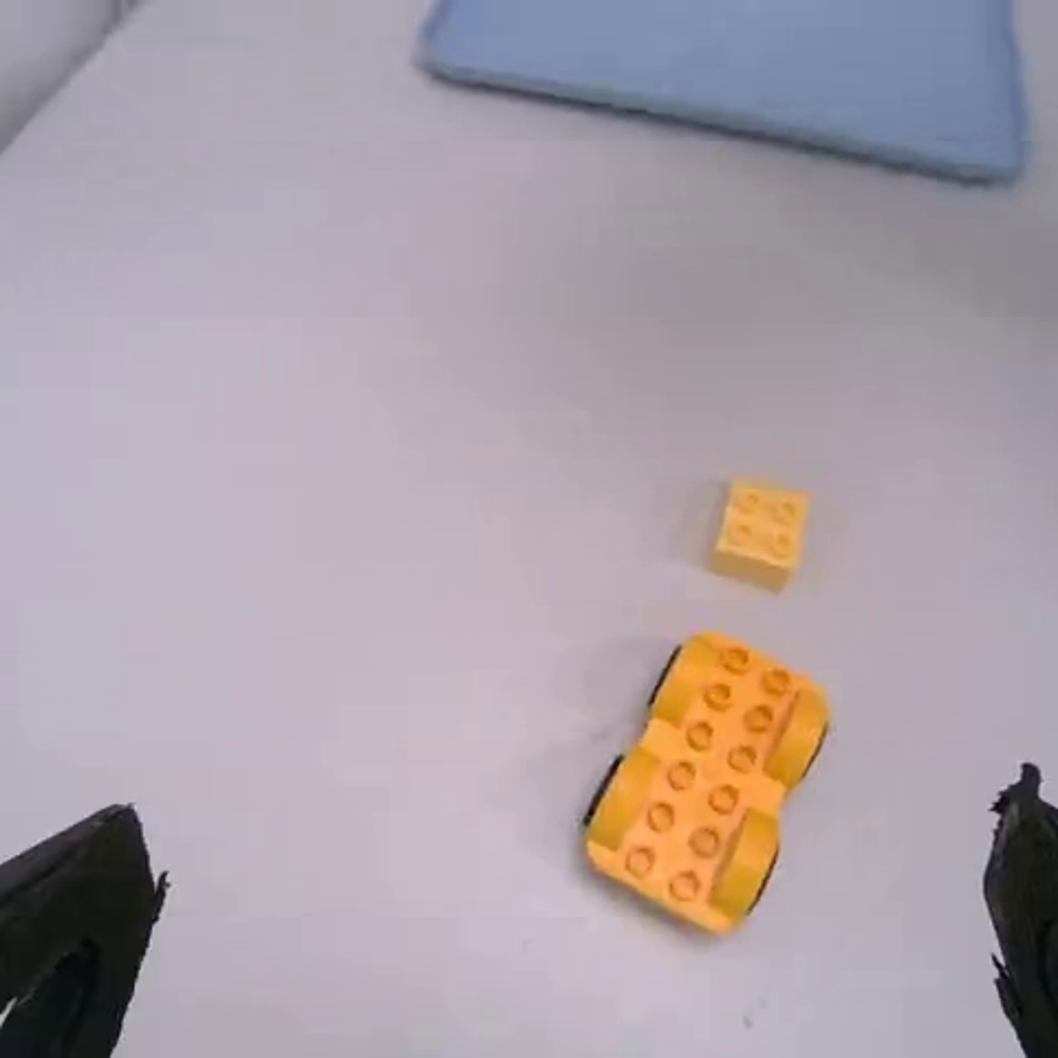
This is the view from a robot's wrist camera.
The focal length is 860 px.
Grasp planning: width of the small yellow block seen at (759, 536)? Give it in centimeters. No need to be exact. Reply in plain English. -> The small yellow block seen at (759, 536) is approximately 3 cm in width.
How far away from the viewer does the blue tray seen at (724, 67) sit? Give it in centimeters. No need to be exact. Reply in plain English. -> Measured from the camera, the blue tray seen at (724, 67) is 54 cm away.
